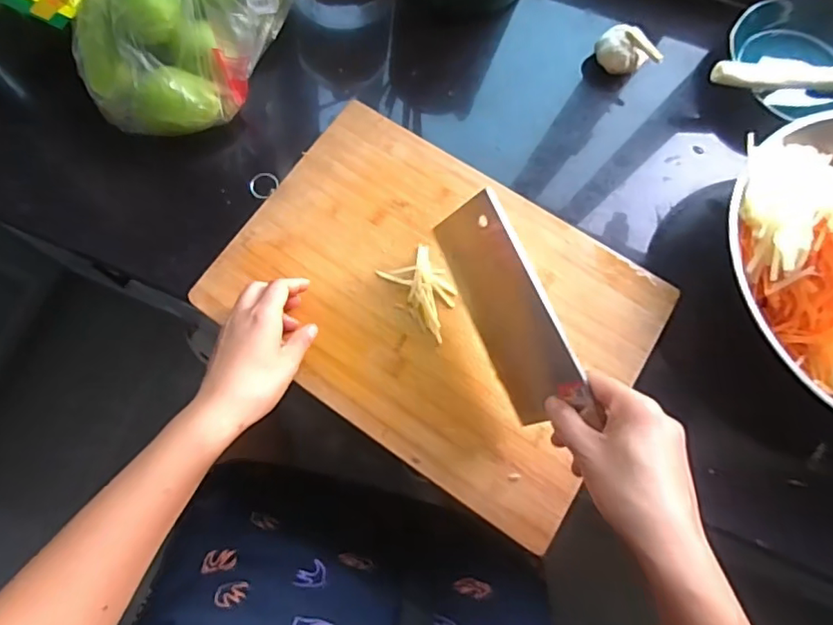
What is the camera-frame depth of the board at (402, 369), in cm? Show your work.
Edges: (228, 242), (579, 484)
Physical size parallel to the image plane ≈ 39.3 cm
Size in the image = √((579 − 228)² + (484 − 242)²) = 426 px
Focal length ≈ 550 px
Distance = focal length × physical size ÷ size in the image = 550 × 39.3 ÷ 426 = 50.7 cm
